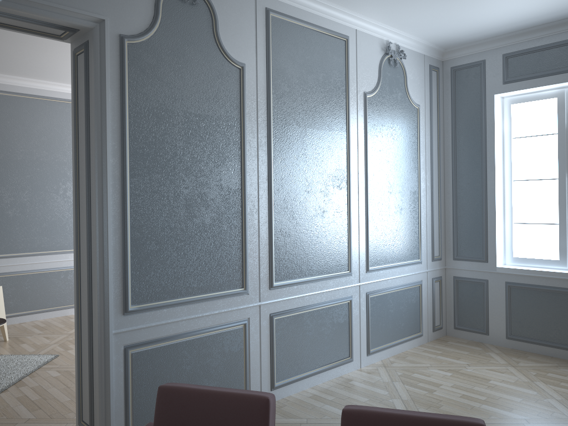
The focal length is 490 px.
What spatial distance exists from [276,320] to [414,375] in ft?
4.04

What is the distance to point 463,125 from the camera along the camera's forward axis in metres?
4.62

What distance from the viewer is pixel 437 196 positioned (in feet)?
15.4

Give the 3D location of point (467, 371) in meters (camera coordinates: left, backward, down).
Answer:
(-1.40, -3.76, 1.28)

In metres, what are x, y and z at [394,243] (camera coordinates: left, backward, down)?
(-0.94, -4.18, 0.33)

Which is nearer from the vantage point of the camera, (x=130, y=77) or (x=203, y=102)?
(x=130, y=77)

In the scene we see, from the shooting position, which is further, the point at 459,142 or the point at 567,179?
the point at 459,142

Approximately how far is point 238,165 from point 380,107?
5.19 feet

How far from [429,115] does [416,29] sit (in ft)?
2.73

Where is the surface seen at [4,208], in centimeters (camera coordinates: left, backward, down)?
(308, -541, 4)

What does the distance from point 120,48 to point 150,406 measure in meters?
1.89

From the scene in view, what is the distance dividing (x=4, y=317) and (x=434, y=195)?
4301 millimetres

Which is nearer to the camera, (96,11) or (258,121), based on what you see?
(96,11)

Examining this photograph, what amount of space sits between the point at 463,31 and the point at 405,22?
60cm

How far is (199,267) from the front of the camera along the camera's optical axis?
9.33ft

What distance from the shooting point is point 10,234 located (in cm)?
546

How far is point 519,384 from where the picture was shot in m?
3.49

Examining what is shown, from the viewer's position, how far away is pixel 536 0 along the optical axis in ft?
11.6

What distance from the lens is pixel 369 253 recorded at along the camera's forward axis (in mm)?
3952

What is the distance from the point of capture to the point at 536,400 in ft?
10.5

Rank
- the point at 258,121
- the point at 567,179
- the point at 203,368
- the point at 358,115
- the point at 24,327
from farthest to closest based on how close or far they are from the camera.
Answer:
the point at 24,327 > the point at 567,179 > the point at 358,115 > the point at 258,121 > the point at 203,368

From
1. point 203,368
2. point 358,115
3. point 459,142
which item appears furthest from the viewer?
point 459,142

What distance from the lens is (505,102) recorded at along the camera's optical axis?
4.50 meters
